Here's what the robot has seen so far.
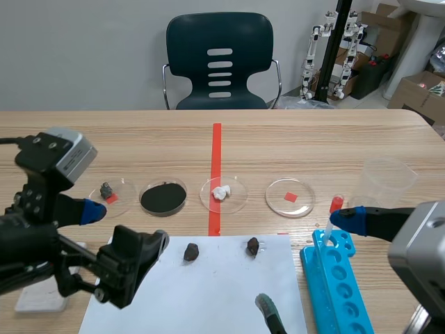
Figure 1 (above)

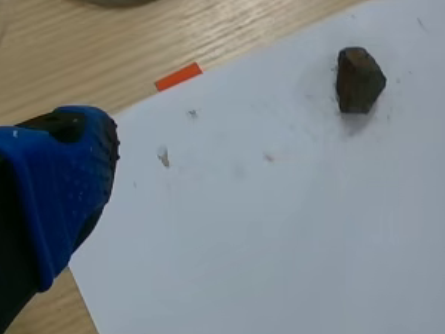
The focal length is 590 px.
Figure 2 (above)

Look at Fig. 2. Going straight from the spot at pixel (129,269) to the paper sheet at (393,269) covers 106 mm.
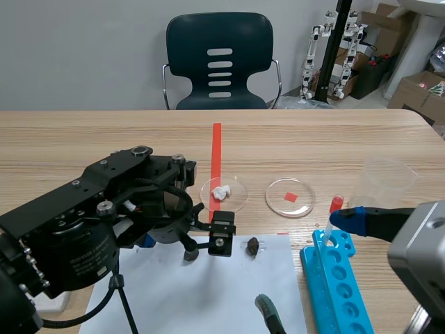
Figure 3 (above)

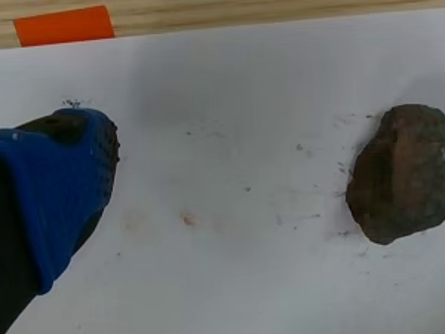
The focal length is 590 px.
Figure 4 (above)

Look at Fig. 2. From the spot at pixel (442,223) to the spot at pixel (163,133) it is 122 mm.
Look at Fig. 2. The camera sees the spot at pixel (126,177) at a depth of 240 mm.
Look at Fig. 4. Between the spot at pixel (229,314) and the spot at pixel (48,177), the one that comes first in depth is the spot at pixel (48,177).
